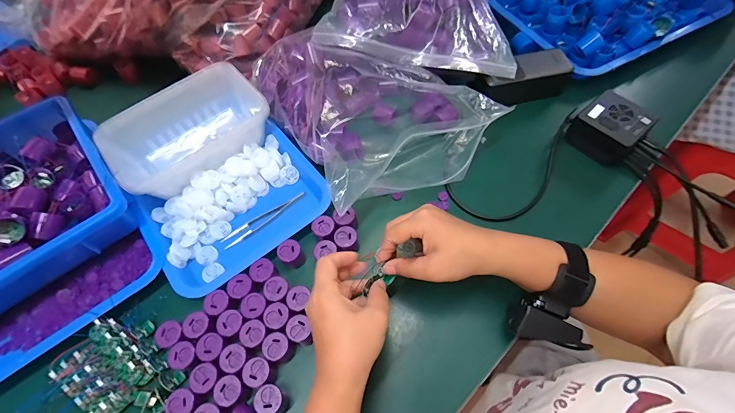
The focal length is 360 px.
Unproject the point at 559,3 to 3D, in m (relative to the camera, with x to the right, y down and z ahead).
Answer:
(0.321, -0.339, 0.595)

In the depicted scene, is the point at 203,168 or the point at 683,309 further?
the point at 203,168

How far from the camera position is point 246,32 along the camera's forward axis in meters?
0.559

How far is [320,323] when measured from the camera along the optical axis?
0.320 metres

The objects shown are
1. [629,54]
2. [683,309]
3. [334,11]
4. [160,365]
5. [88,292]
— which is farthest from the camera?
[629,54]

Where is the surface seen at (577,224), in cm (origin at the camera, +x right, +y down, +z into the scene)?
(28.9, 2.5, 49.1)

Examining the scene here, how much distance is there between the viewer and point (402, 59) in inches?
20.70

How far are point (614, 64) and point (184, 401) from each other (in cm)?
72.3

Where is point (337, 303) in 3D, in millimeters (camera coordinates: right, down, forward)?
(-27, 88, 323)

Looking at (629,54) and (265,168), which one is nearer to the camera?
(265,168)

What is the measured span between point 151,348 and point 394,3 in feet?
1.769

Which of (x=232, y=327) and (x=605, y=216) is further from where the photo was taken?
(x=605, y=216)

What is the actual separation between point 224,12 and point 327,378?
21.44 inches

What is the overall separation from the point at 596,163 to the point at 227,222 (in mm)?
516

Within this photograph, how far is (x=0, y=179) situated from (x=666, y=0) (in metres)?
1.008

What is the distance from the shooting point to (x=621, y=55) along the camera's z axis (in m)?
0.568

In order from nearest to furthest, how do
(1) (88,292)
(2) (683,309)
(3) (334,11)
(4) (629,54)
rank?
(2) (683,309)
(1) (88,292)
(3) (334,11)
(4) (629,54)

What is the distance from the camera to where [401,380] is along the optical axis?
0.374 metres

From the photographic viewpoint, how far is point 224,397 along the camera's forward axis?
0.358m

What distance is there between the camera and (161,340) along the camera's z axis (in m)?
0.388

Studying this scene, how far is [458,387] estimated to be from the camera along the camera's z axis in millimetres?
382

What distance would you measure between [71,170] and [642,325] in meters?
0.690

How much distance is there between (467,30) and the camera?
1.661 ft
